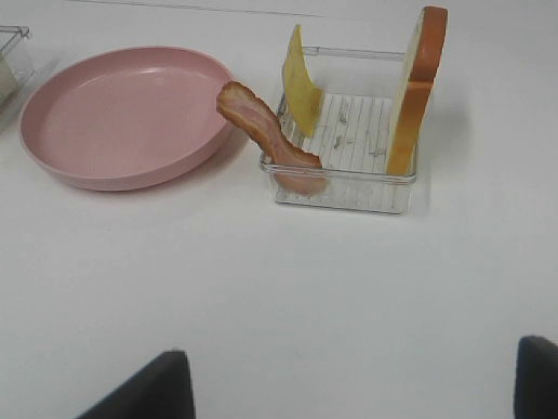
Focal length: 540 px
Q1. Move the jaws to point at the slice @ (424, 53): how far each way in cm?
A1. 7 cm to the right and 6 cm up

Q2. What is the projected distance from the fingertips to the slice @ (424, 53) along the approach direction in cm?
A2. 35 cm

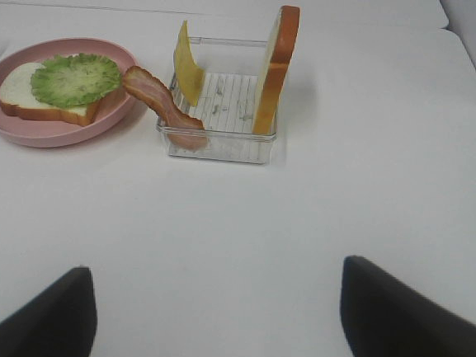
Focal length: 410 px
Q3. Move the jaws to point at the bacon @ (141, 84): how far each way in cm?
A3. 7 cm to the left and 1 cm up

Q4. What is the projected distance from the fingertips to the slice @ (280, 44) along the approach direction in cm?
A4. 34 cm

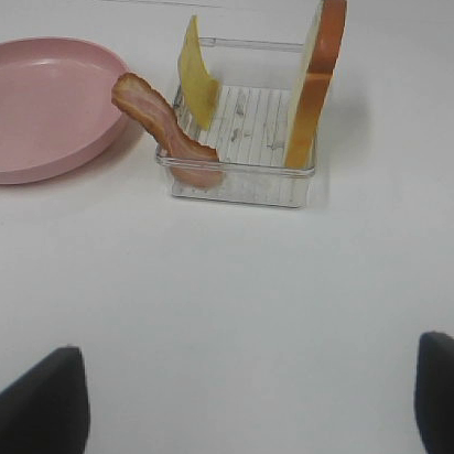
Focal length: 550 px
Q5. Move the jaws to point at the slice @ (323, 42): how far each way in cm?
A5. 7 cm to the right and 6 cm up

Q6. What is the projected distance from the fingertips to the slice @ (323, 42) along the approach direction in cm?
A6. 35 cm

